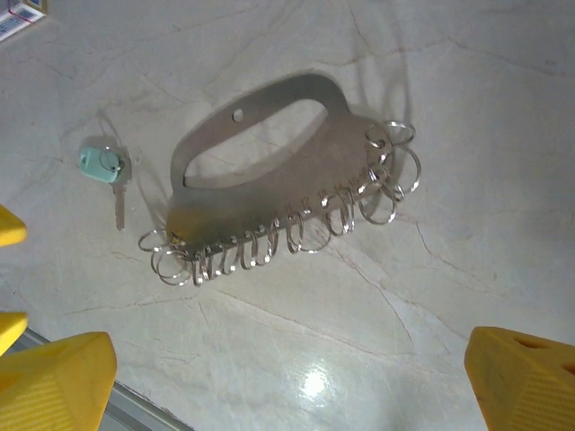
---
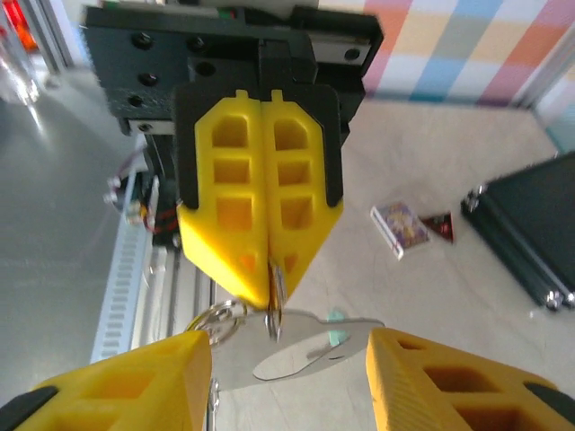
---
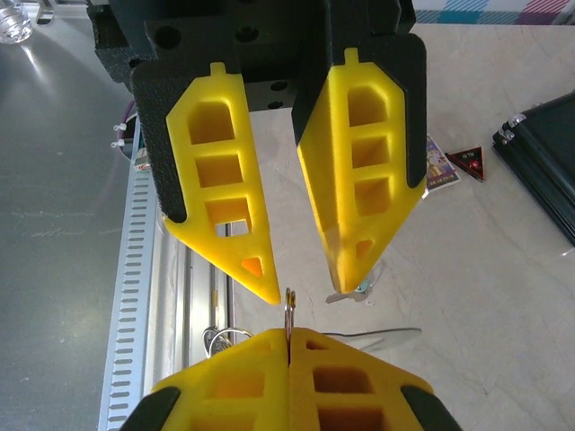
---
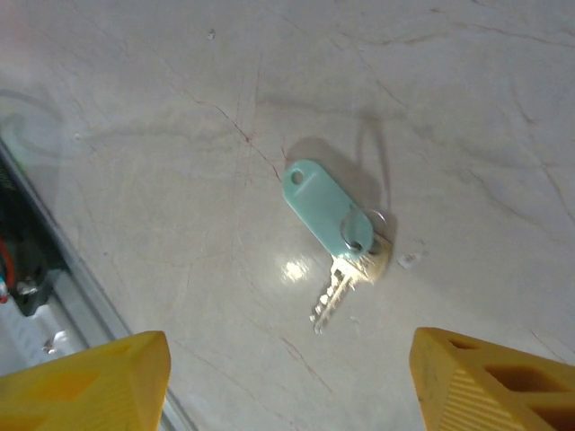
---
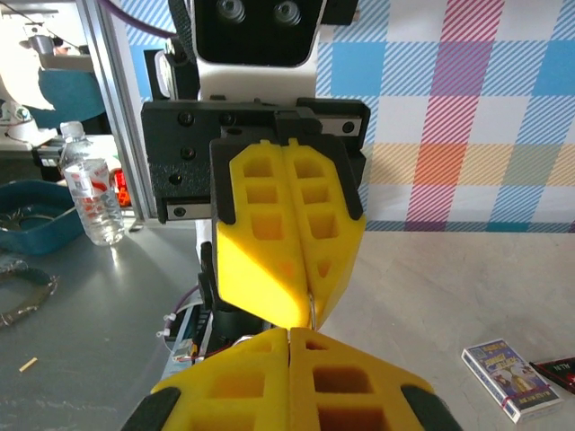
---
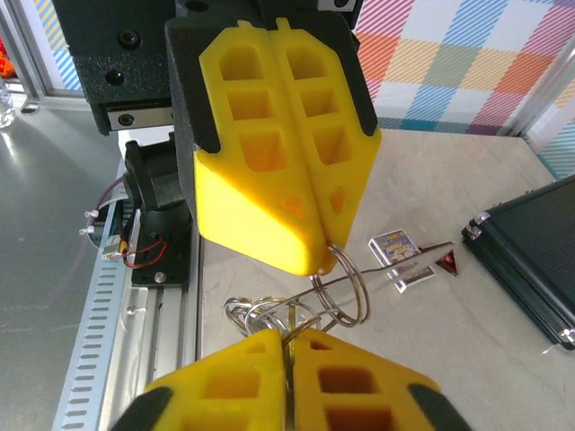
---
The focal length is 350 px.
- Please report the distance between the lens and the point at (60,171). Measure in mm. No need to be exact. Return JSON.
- {"value_mm": 532}
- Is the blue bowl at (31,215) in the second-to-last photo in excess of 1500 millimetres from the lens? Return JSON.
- {"value": false}
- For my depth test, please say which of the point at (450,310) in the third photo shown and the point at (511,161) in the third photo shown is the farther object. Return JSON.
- {"value": "point at (511,161) in the third photo shown"}
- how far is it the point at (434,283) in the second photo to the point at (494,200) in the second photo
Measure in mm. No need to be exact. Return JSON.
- {"value_mm": 156}
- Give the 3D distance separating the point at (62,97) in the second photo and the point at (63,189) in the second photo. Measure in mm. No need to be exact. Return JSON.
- {"value_mm": 214}
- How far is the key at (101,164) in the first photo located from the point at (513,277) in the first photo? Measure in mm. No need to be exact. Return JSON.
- {"value_mm": 267}
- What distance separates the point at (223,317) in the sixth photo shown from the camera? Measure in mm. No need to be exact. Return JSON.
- {"value_mm": 430}
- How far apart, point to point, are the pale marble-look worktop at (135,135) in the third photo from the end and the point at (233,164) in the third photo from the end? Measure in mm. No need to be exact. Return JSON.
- {"value_mm": 73}
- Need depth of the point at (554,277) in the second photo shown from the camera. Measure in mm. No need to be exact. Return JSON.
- {"value_mm": 473}
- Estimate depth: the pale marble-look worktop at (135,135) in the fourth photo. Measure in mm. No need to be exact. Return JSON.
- {"value_mm": 202}
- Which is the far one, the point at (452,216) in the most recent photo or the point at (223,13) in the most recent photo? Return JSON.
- {"value": "point at (452,216) in the most recent photo"}
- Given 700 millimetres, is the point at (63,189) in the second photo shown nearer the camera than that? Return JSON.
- {"value": true}
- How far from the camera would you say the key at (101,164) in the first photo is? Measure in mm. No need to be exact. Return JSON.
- {"value_mm": 260}
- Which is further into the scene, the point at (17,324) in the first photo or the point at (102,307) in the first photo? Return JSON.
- {"value": "point at (102,307) in the first photo"}
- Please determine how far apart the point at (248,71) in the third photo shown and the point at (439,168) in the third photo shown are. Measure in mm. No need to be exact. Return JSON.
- {"value_mm": 447}
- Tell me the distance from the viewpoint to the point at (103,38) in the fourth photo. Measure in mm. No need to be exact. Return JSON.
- {"value_mm": 207}
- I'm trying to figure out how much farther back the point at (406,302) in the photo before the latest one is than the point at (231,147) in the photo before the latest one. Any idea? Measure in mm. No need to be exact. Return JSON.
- {"value_mm": 410}
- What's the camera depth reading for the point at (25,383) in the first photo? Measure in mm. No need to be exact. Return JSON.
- {"value_mm": 67}
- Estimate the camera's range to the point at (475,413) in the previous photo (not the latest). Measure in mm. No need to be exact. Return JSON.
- {"value_mm": 390}
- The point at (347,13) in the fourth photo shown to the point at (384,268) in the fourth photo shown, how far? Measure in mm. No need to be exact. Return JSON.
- {"value_mm": 100}
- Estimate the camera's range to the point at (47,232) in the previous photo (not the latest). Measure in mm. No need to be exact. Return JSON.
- {"value_mm": 621}
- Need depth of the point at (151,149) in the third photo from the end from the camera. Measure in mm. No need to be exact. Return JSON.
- {"value_mm": 197}
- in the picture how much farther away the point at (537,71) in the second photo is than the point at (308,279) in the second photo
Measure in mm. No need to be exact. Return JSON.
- {"value_mm": 299}
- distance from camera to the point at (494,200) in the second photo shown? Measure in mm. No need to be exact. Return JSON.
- {"value_mm": 525}
